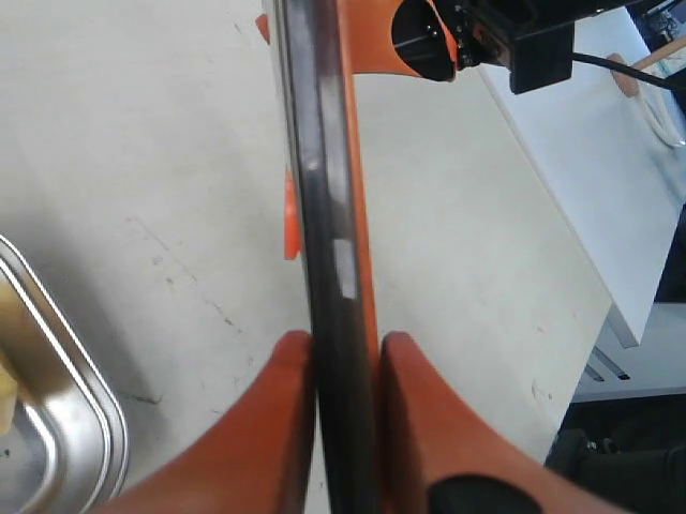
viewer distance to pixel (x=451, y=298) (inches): 21
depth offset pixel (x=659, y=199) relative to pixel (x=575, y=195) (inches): 13
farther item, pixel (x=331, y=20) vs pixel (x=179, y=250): pixel (x=179, y=250)
